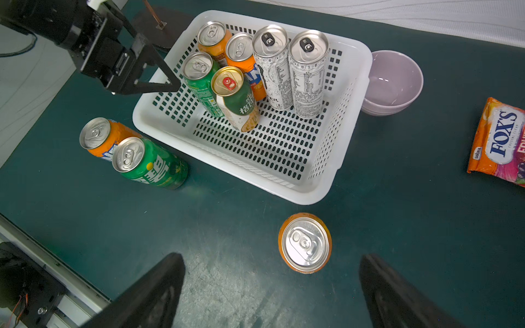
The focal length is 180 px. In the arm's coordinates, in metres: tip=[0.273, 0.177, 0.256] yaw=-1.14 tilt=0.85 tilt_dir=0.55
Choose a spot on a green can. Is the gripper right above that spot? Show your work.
Green can: pixel (143, 161)
Going straight down, the gripper lands at: (282, 250)
Offset right in the picture: about -0.213 m
Offset up in the picture: about 0.114 m
Picture right, in the arm's axes = (cos(yaw), sin(yaw)) = (cos(-1.14), sin(-1.14)) = (0.418, -0.909)
Picture up, in the arm's axes = (-sin(yaw), cos(yaw)) = (0.909, 0.418)
Move = offset right * picture right + offset up * picture up = -0.213 * (0.418, -0.909) + 0.114 * (0.909, 0.418) = (0.015, 0.241) m
New position = tip + move = (0.273, 0.177) + (0.015, 0.241) = (0.288, 0.418) m
Distance to move = sqrt(0.015^2 + 0.241^2) = 0.241 m
Lined up (within 0.02 m)? 0.241 >= 0.02, so no
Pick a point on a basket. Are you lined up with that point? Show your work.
Basket: pixel (287, 156)
Going straight down, the gripper lands at: (282, 250)
Offset right in the picture: about 0.007 m
Offset up in the picture: about 0.155 m
Picture right, in the arm's axes = (cos(yaw), sin(yaw)) = (cos(-1.14), sin(-1.14)) = (0.418, -0.909)
Picture up, in the arm's axes = (-sin(yaw), cos(yaw)) = (0.909, 0.418)
Move = offset right * picture right + offset up * picture up = 0.007 * (0.418, -0.909) + 0.155 * (0.909, 0.418) = (0.144, 0.058) m
New position = tip + move = (0.273, 0.177) + (0.144, 0.058) = (0.417, 0.235) m
Distance to move = sqrt(0.144^2 + 0.058^2) = 0.155 m
Lined up (within 0.02 m)? 0.155 >= 0.02, so no
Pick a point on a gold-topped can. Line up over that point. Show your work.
Gold-topped can: pixel (230, 83)
Going straight down, the gripper lands at: (282, 250)
Offset right in the picture: about -0.077 m
Offset up in the picture: about 0.227 m
Picture right, in the arm's axes = (cos(yaw), sin(yaw)) = (cos(-1.14), sin(-1.14)) = (0.418, -0.909)
Picture up, in the arm's axes = (-sin(yaw), cos(yaw)) = (0.909, 0.418)
Move = offset right * picture right + offset up * picture up = -0.077 * (0.418, -0.909) + 0.227 * (0.909, 0.418) = (0.174, 0.165) m
New position = tip + move = (0.273, 0.177) + (0.174, 0.165) = (0.447, 0.342) m
Distance to move = sqrt(0.174^2 + 0.165^2) = 0.240 m
Lined up before moving (within 0.02 m)? 0.240 >= 0.02, so no
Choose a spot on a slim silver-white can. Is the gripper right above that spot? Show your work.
Slim silver-white can: pixel (309, 44)
Going straight down, the gripper lands at: (282, 250)
Offset right in the picture: about 0.045 m
Offset up in the picture: about 0.244 m
Picture right, in the arm's axes = (cos(yaw), sin(yaw)) = (cos(-1.14), sin(-1.14)) = (0.418, -0.909)
Picture up, in the arm's axes = (-sin(yaw), cos(yaw)) = (0.909, 0.418)
Move = offset right * picture right + offset up * picture up = 0.045 * (0.418, -0.909) + 0.244 * (0.909, 0.418) = (0.241, 0.061) m
New position = tip + move = (0.273, 0.177) + (0.241, 0.061) = (0.514, 0.238) m
Distance to move = sqrt(0.241^2 + 0.061^2) = 0.249 m
Lined up (within 0.02 m)? 0.249 >= 0.02, so no
